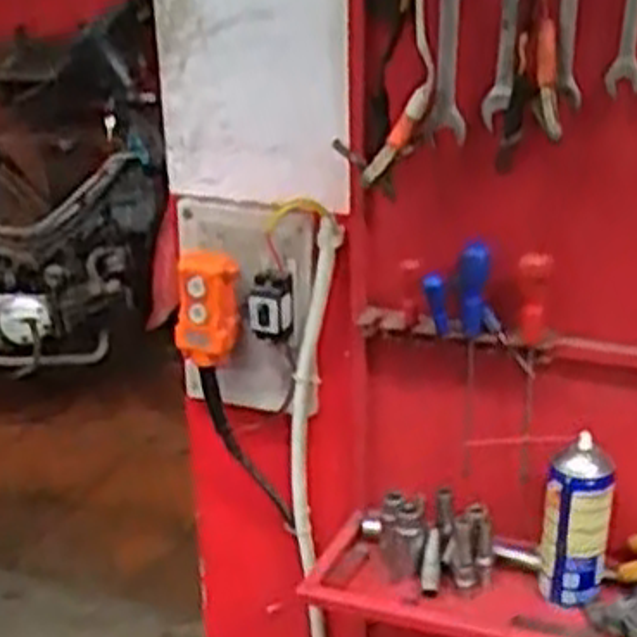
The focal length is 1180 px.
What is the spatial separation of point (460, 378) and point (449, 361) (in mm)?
20

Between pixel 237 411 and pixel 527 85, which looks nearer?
pixel 527 85

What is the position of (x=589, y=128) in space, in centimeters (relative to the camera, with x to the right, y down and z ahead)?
(23.2, -16.2, 101.9)

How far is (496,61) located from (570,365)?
0.291m

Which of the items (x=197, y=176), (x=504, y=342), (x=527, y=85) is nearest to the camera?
(x=527, y=85)

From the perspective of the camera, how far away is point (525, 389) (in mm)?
1135

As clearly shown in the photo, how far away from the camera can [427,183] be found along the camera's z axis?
1.084 meters

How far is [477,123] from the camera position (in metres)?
1.052

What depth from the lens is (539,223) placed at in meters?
1.121

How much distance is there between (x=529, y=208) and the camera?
3.628 ft

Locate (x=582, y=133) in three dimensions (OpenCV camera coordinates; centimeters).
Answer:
(22.7, -15.8, 102.5)

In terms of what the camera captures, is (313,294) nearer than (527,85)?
No

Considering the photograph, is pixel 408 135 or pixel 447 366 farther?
pixel 447 366

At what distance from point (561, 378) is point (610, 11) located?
34.2 cm

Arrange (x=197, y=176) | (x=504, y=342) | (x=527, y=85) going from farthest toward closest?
(x=197, y=176) > (x=504, y=342) > (x=527, y=85)

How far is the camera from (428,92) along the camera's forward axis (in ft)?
3.375

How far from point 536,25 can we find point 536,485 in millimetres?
474

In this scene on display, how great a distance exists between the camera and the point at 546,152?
41.49 inches

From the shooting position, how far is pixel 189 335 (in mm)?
1261

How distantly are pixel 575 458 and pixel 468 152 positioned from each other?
0.299 m

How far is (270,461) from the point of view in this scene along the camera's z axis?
4.666 feet

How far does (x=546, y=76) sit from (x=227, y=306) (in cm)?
42.5

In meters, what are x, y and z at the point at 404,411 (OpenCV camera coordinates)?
(0.091, 0.098, 1.248)
